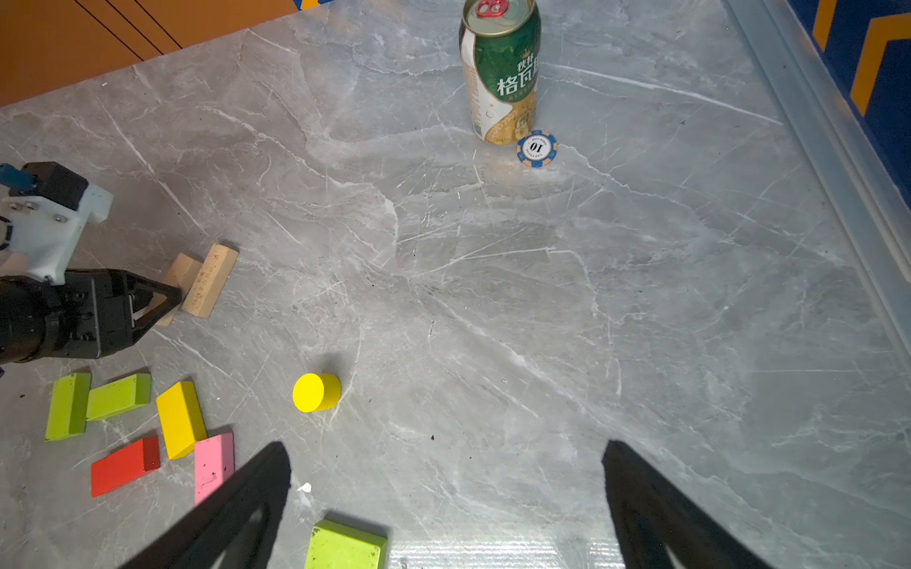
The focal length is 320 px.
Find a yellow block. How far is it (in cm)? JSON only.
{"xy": [178, 404], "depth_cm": 31.5}
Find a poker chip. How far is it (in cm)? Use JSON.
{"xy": [536, 149], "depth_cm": 32.7}
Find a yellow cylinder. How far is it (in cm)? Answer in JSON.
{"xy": [318, 388], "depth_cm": 27.4}
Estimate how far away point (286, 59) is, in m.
0.446
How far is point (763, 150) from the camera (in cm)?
28.4
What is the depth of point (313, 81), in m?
0.424
